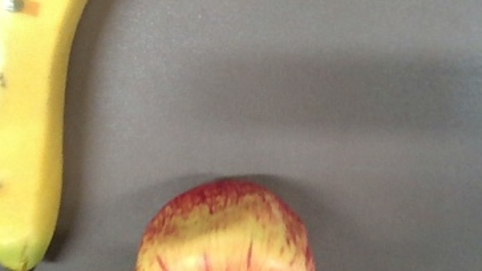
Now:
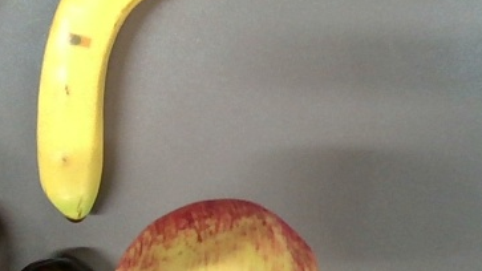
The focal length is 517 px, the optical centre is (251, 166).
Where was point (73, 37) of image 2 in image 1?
[13, 0]
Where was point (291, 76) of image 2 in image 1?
[332, 69]
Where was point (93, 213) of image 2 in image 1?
[48, 260]
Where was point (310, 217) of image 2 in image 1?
[354, 268]
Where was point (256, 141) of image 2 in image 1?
[281, 161]
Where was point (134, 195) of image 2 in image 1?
[107, 236]
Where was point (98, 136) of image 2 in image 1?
[53, 151]
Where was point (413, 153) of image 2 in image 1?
out of view
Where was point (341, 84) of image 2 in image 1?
[403, 81]
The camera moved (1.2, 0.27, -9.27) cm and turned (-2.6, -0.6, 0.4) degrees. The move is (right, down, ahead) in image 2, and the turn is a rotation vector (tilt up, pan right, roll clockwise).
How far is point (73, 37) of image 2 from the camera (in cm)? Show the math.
Same point in image 1: (13, 0)
Lens distortion: small
Without the rotation = (13, 0) rotated by (2.6, 0.6, -0.4) degrees = (15, -24)
Shift in y = -24 - 37 = -61 px
Pixels from centre = -24 - 166 = -190 px
Depth = (focal length * move down - pixels from centre * move ahead) / shift = (517 * 0.27 - (-190) * (-9.27)) / (-61) = (139.59 - 1761.3) / (-61) = -1621.71 / (-61) = 26.6 cm
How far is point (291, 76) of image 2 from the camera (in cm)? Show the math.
Same point in image 1: (332, 69)
Lens distortion: small
Without the rotation = (332, 69) rotated by (2.6, 0.6, -0.4) degrees = (338, 44)
Shift in x = 338 - 291 = 47 px
Pixels from centre = 338 - 251 = 87 px
Depth = (focal length * move right - pixels from centre * move ahead) / shift = (517 * 1.2 - 87 * (-9.27)) / 47 = (620.4 - (-806.49)) / 47 = 1426.89 / 47 = 30.4 cm
